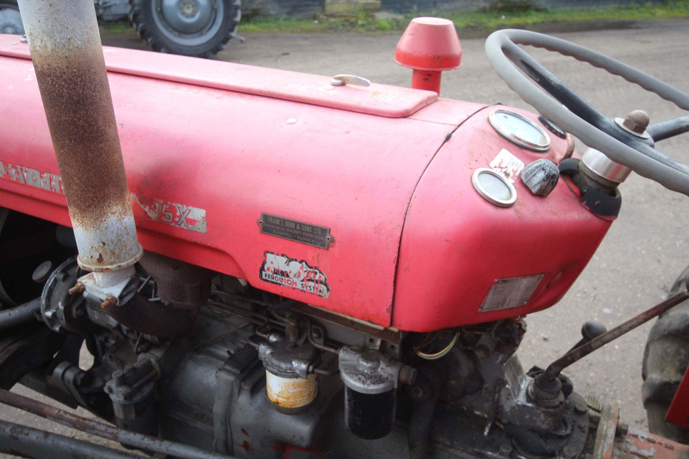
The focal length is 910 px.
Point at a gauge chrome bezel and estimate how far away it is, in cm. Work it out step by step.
Position in the image: (516, 137)
Edges: (488, 115), (550, 146)
Apparent size = √((550 − 488)² + (146 − 115)²) = 69 px
True size ≈ 9.8 cm
Distance = focal length × true size ÷ apparent size = 910 × 9.8 ÷ 69 = 129.2 cm
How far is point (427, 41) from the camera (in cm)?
159.3
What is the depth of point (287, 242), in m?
1.225
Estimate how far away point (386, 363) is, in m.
1.323
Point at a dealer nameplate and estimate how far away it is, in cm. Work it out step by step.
Position in the image: (295, 230)
Edges: (258, 221), (332, 240)
Apparent size = √((332 − 258)² + (240 − 221)²) = 76 px
True size ≈ 10.2 cm
Distance = focal length × true size ÷ apparent size = 910 × 10.2 ÷ 76 = 122.1 cm
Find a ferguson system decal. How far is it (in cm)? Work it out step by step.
Position in the image: (293, 274)
Edges: (263, 263), (329, 288)
Apparent size = √((329 − 263)² + (288 − 263)²) = 71 px
True size ≈ 9.6 cm
Distance = focal length × true size ÷ apparent size = 910 × 9.6 ÷ 71 = 123.0 cm
